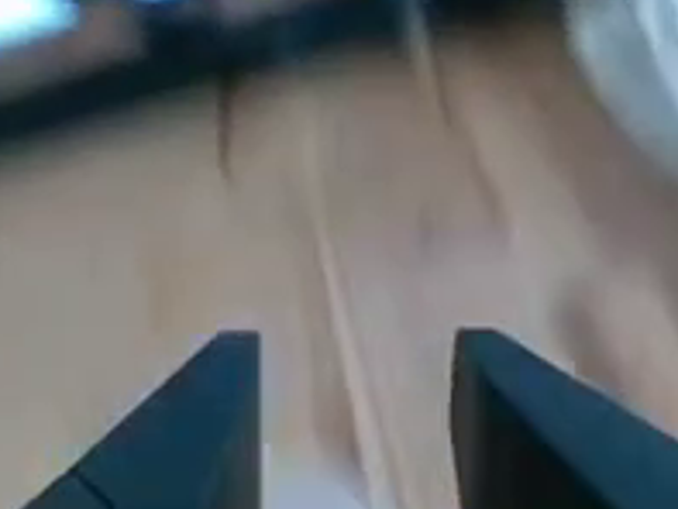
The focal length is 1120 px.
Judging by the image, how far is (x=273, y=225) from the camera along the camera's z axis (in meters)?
0.560

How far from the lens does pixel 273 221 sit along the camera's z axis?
562 millimetres

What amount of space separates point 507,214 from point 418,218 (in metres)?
0.042

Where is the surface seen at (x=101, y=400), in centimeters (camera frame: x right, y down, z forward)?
(-10.9, 6.6, 50.3)

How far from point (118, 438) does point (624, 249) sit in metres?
0.431

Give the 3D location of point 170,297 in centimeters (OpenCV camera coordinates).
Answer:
(-8.4, 2.1, 54.3)

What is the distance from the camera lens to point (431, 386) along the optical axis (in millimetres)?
459

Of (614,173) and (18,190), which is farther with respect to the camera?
(18,190)

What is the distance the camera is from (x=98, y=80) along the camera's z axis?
675 mm

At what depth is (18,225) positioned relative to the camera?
61.4 centimetres

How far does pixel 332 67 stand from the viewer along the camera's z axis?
645 mm

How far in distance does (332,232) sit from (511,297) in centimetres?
10.1

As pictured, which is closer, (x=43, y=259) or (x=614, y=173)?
(x=614, y=173)

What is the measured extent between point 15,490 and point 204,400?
0.419m

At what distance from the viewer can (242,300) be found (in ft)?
1.727

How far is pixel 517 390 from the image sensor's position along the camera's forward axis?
0.091m

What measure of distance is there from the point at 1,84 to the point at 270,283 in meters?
0.277

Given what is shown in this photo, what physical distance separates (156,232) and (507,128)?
0.616 ft

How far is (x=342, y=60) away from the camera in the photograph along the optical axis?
64.4 cm

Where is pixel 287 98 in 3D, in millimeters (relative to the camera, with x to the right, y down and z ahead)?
(-31, -90, 633)
